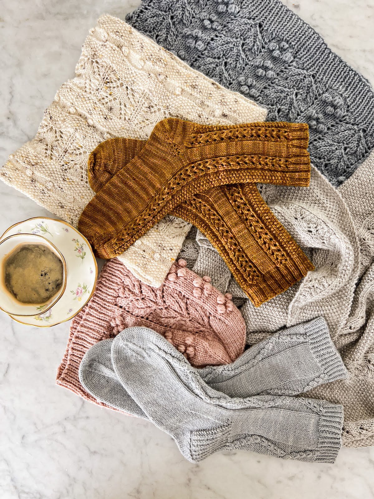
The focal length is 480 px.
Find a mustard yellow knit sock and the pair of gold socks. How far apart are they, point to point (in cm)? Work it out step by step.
Mustard yellow knit sock: pixel (190, 174), depth ≈ 66.7 cm
Pair of gold socks: pixel (204, 194), depth ≈ 67.7 cm
Offset in the image plane ≈ 3.3 cm
Depth offset = 67.7 - 66.7 = 1.0 cm
Straight-line distance = √(offset in the image plane² + depth offset²) = √(3.3² + 1.0²) = 3.4 cm
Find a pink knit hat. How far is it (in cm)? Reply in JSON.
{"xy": [159, 312], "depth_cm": 68.1}
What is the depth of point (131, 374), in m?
0.654
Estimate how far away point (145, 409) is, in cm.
65.4
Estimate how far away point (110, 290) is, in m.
0.680
